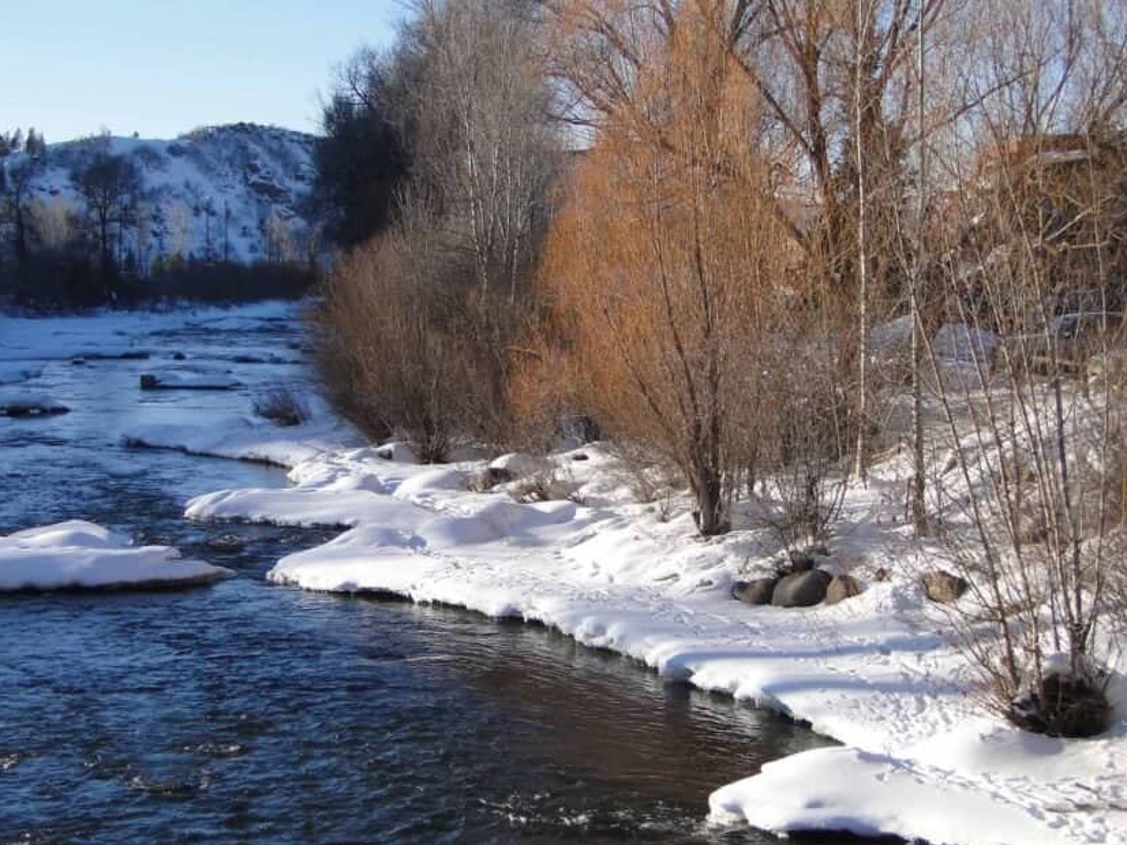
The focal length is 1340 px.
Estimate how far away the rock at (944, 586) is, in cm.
1146.9
